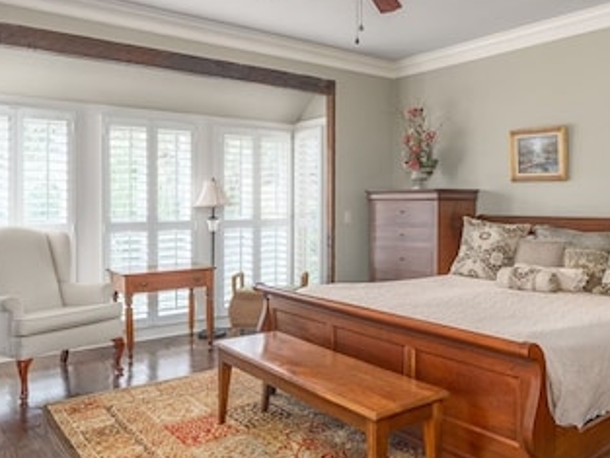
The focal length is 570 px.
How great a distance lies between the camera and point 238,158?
6.36m

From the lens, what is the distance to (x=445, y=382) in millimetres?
2643

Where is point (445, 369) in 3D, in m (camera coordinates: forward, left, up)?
(2.64, -0.66, -0.65)

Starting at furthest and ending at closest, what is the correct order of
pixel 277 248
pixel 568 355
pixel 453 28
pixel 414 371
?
pixel 277 248
pixel 453 28
pixel 414 371
pixel 568 355

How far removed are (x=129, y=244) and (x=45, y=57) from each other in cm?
179

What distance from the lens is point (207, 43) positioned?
16.6ft

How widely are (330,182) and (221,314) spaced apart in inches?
71.5

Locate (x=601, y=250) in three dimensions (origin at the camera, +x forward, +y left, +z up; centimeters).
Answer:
(371, -205, -15)

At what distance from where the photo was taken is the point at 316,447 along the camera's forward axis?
3.10m

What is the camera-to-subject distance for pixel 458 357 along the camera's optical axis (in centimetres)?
255

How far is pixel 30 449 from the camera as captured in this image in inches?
132

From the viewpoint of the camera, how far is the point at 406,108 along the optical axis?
602 centimetres

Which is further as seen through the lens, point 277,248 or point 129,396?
point 277,248

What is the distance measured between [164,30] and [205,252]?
231cm

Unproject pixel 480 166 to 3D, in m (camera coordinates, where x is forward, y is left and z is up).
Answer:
(5.24, -1.67, 0.59)

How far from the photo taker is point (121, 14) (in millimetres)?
4634

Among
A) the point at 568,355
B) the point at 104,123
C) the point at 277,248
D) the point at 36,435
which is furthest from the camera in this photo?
the point at 277,248

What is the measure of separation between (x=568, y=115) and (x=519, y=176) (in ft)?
2.21

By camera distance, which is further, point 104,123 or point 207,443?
point 104,123

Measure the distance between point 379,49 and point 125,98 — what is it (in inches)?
97.1

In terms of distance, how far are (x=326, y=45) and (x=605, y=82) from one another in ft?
8.62

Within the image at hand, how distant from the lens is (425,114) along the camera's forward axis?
18.9 ft

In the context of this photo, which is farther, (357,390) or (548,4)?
(548,4)
